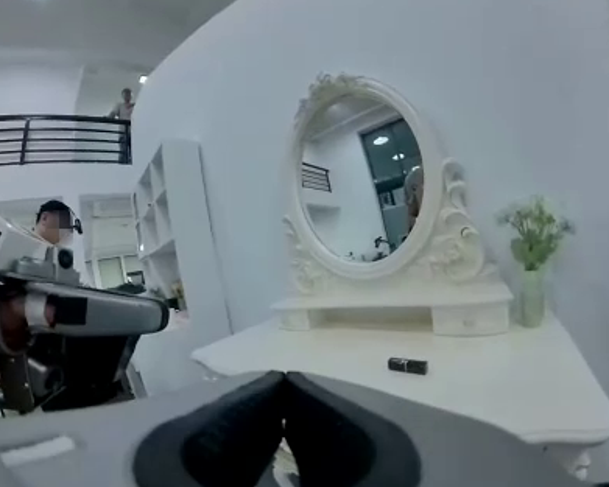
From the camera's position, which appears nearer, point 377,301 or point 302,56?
point 377,301

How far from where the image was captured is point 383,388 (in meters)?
0.359

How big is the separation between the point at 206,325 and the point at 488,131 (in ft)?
4.940

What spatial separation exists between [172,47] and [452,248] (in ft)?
14.960

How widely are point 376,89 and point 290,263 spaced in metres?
0.686

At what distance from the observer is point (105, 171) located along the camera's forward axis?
8.678 ft

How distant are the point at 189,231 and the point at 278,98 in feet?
2.873

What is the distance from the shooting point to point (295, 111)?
0.903m

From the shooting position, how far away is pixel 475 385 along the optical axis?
0.975 feet

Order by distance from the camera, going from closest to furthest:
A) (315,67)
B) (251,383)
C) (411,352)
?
(251,383) → (411,352) → (315,67)

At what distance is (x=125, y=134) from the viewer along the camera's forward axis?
9.630 feet

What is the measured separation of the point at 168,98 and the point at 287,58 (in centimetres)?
158.8

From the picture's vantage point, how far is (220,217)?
134.4cm

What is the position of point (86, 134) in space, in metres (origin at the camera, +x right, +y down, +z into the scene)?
(-3.285, -1.728, 2.579)

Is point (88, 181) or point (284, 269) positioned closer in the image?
point (284, 269)

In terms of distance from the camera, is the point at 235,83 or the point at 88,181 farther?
the point at 88,181

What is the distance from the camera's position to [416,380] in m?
0.360

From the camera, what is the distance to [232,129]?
1193 mm

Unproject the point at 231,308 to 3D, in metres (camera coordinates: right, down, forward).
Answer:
(-0.445, 0.400, 1.357)

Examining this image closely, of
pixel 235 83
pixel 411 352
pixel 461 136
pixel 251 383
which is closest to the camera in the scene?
pixel 251 383

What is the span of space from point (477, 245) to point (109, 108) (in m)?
4.992

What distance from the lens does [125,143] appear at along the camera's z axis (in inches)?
115.65

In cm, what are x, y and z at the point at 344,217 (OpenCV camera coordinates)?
(14.2, -9.3, 81.5)
